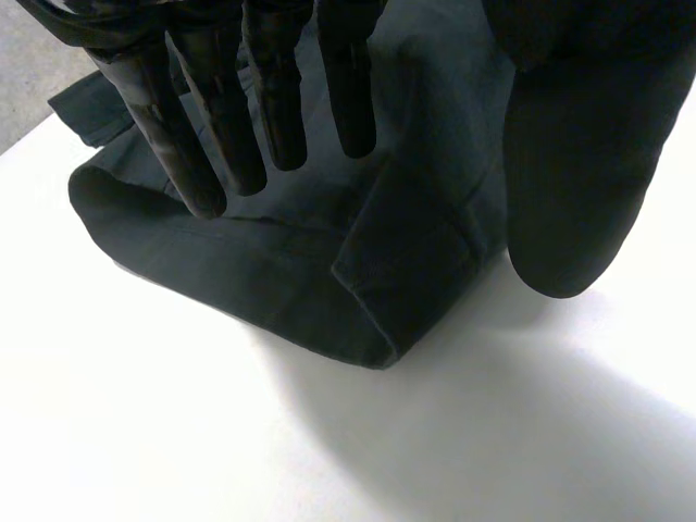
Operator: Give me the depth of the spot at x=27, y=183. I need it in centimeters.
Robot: 55.2 centimeters
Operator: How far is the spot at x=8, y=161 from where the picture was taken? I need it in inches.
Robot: 24.4 inches
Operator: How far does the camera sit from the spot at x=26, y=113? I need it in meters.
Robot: 0.657 meters
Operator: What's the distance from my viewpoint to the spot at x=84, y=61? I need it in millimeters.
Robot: 679 millimeters
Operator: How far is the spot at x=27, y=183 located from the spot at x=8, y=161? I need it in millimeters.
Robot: 114 millimeters
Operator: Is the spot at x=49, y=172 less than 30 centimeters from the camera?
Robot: No
